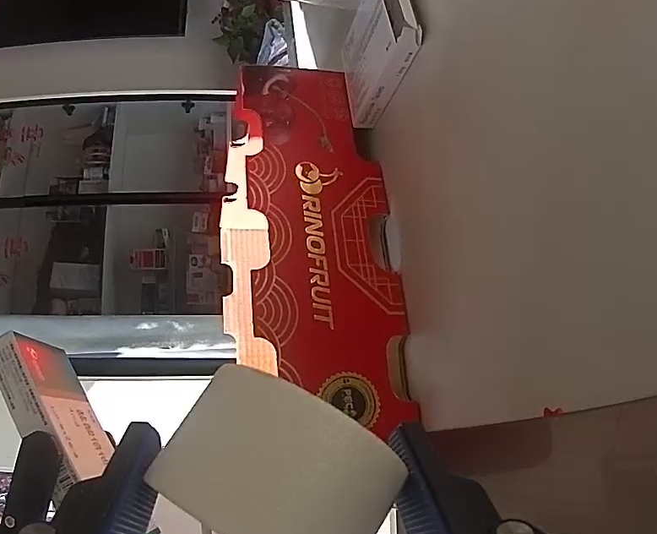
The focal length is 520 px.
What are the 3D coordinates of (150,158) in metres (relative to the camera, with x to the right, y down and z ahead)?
(-0.673, -0.423, 1.879)

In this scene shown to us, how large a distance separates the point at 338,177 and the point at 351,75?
3.02 inches

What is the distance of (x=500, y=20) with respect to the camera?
0.183 metres

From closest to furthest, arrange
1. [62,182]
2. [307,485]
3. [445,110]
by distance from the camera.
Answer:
[307,485], [445,110], [62,182]

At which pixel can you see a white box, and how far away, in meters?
[388,41], 0.279 meters

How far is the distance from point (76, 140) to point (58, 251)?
45.6cm

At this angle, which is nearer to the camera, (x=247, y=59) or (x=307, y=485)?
(x=307, y=485)

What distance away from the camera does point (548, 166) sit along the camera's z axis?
0.544 ft

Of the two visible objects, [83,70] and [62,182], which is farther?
[83,70]

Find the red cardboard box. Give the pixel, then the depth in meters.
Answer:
(320, 253), 0.309 meters

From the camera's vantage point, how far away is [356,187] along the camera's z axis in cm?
33.0

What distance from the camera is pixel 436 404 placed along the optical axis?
0.256 metres

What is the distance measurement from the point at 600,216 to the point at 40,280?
1847 mm

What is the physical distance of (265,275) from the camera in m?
0.296

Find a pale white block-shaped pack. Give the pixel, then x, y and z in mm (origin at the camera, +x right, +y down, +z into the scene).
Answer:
(278, 481), at (-9, 41, 93)

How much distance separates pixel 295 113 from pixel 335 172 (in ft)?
0.171

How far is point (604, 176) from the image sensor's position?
0.456 ft

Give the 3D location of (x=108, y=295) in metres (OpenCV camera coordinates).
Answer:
(-0.765, 0.094, 1.697)

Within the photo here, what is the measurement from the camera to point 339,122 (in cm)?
34.7

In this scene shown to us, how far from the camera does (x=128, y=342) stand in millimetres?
1269
